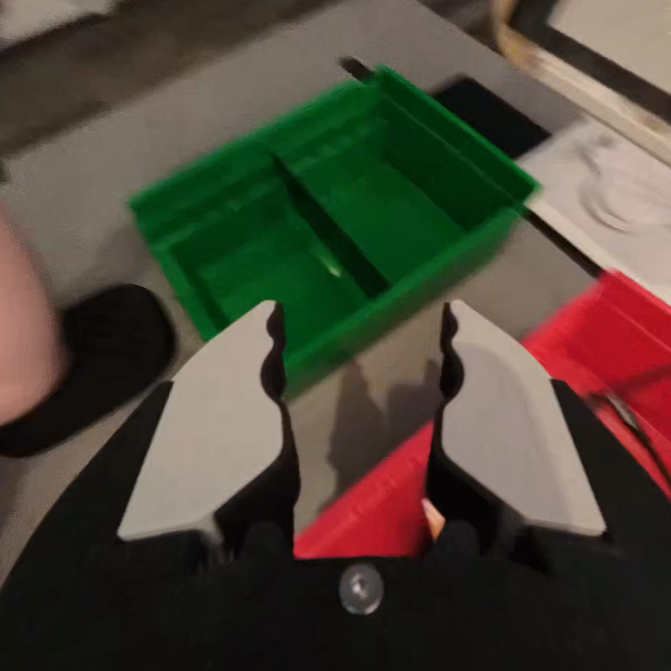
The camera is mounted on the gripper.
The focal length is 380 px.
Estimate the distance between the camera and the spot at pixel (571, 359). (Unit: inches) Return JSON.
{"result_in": 12.7}

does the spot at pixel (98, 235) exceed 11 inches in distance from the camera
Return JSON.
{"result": true}

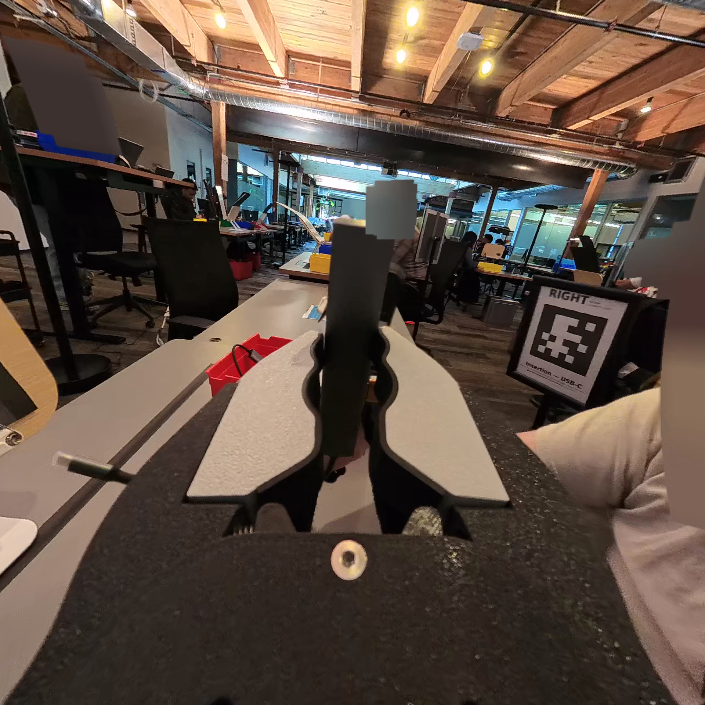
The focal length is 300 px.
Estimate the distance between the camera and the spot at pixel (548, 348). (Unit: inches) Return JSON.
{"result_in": 32.0}

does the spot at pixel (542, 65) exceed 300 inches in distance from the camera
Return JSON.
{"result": false}

